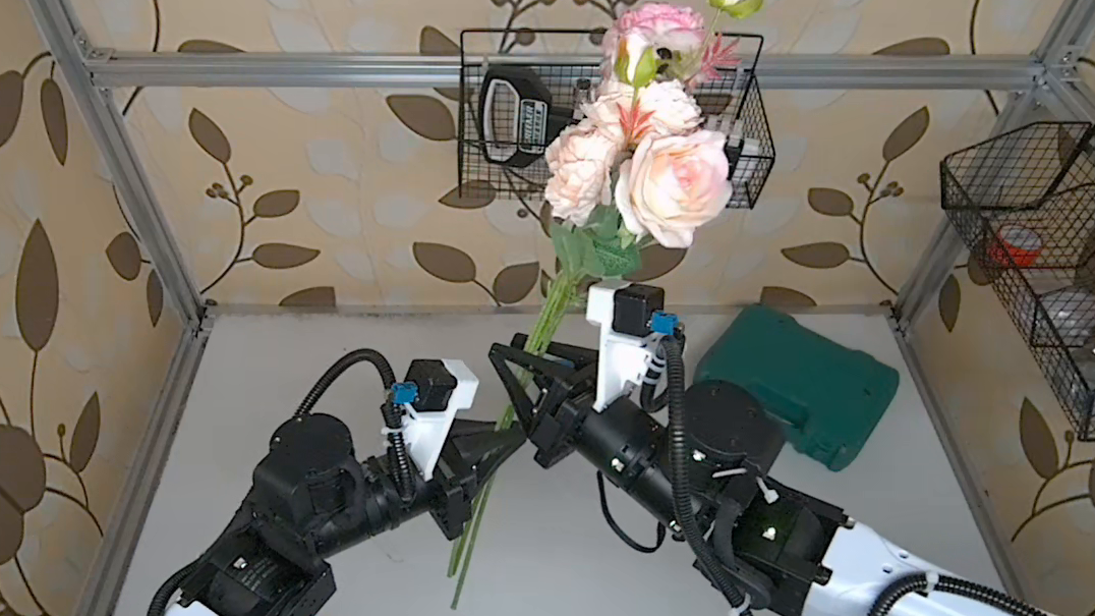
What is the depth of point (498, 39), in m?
0.919
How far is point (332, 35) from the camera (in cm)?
92.1
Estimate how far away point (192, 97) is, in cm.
98.9
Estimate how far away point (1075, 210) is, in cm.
86.3
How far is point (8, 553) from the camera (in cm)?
83.4
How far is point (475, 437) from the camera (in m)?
0.621
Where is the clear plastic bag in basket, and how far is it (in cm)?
(1073, 317), 81.1 cm
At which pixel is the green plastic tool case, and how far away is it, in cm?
(853, 393), 105.1 cm
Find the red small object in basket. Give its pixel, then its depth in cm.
(997, 248), 83.4 cm
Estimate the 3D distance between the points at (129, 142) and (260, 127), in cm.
18.8
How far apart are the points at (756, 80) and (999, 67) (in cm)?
31.4
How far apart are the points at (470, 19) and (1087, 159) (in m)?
0.725
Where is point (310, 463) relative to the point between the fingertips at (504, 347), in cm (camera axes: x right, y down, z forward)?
-13.0, 8.4, -11.7
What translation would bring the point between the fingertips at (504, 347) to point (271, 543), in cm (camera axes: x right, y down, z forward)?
-17.5, 15.0, -5.6
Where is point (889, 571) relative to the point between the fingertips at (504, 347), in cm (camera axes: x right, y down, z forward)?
24.6, 15.0, -13.9
